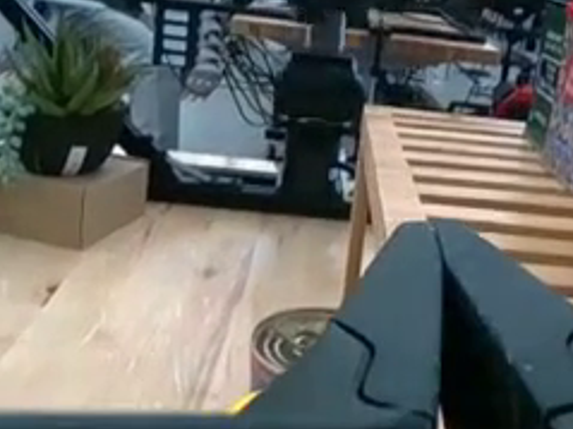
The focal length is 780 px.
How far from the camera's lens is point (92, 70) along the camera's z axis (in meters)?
0.630

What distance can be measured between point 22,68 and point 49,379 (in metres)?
0.277

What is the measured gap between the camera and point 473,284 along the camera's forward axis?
8.3 cm

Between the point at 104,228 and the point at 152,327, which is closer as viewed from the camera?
the point at 152,327

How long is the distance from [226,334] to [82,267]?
0.473 feet

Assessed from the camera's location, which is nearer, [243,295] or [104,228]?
[243,295]

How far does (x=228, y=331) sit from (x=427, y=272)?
465mm

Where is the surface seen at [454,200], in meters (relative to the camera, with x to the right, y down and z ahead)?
(0.066, -0.006, 0.298)

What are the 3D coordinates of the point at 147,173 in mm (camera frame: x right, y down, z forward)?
(-131, -41, 758)

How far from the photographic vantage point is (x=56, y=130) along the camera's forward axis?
0.633 metres

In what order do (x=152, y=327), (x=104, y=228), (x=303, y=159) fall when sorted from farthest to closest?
(x=303, y=159)
(x=104, y=228)
(x=152, y=327)

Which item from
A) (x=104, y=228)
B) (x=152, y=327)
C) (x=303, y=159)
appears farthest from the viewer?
(x=303, y=159)

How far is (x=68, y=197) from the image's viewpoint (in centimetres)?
64.2

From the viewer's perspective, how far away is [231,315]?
56.4 centimetres

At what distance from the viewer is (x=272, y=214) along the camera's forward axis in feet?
2.491

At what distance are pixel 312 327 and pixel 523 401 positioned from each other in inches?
16.00

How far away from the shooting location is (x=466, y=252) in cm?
9.1

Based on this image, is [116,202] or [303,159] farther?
[303,159]

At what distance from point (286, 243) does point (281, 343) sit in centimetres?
24.9

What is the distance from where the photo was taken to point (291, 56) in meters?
0.734

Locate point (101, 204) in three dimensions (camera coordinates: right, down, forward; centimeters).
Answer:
(-15.2, -1.0, 66.7)

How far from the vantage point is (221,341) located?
53.1cm

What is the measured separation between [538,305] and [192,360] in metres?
0.442
